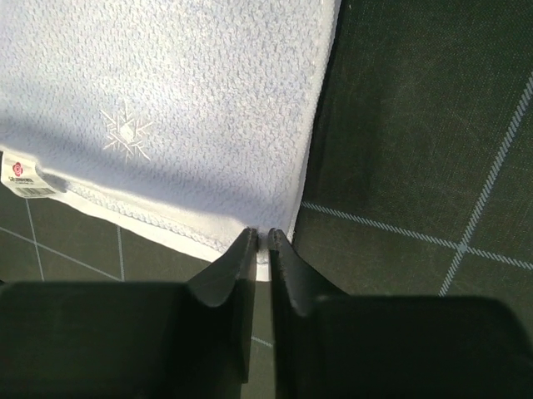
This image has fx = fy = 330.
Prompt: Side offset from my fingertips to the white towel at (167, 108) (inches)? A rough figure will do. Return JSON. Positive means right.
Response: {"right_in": -2}

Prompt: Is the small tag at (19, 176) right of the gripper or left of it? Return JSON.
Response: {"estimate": "left"}

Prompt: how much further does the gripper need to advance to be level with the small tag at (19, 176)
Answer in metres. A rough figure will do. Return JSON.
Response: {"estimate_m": 0.07}

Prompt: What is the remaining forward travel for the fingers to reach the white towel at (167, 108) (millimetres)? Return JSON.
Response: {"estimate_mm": 71}

